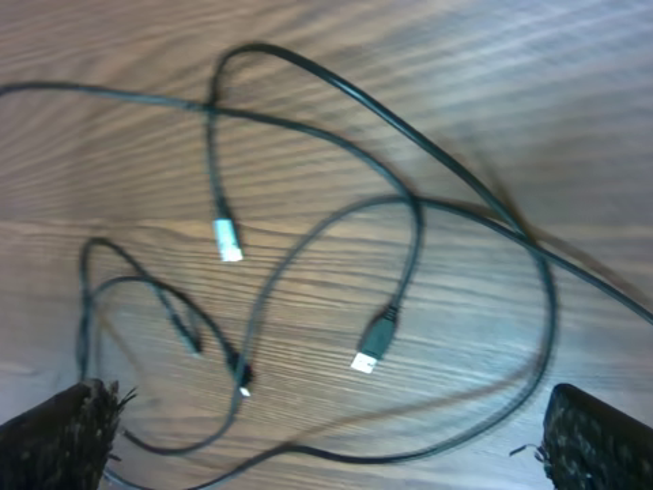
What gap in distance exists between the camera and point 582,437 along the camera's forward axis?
0.082m

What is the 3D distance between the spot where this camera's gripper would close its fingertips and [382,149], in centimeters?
17.2

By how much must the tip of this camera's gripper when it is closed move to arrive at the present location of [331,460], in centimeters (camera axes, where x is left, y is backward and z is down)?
(-0.2, -23.2, 12.6)

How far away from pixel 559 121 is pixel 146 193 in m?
0.272

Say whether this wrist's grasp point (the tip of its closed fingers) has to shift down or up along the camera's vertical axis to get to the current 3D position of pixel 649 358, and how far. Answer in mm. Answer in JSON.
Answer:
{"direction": "down", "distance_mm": 22}

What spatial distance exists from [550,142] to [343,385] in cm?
19.7

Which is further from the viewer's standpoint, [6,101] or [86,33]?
[6,101]

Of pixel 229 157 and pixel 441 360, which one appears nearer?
pixel 441 360

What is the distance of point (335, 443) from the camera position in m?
0.320

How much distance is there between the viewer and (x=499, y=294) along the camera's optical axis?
0.774 feet

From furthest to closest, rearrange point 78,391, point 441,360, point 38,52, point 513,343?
1. point 38,52
2. point 441,360
3. point 513,343
4. point 78,391

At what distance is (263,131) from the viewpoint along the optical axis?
0.269m

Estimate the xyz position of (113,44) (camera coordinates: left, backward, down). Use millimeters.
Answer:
(144, -300, -136)

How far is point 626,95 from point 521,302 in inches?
4.29

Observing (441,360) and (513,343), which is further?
(441,360)

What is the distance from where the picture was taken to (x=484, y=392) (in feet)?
0.843

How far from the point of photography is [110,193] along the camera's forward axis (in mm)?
343

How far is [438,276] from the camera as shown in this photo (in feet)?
0.814

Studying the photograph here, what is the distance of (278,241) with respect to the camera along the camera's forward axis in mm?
289

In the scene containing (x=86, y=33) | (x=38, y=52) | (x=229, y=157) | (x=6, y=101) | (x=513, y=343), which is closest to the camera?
(x=513, y=343)

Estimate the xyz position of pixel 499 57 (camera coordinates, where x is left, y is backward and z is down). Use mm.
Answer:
(-81, -203, -87)

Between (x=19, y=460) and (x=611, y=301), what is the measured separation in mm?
237

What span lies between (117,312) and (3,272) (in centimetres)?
15.8

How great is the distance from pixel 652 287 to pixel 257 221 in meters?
0.220

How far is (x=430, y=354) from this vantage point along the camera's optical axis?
265mm

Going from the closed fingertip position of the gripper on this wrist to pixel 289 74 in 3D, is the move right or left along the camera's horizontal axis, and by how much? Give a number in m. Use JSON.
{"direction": "left", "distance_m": 0.023}

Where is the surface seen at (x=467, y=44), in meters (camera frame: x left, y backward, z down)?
(-0.067, -0.207, -0.096)
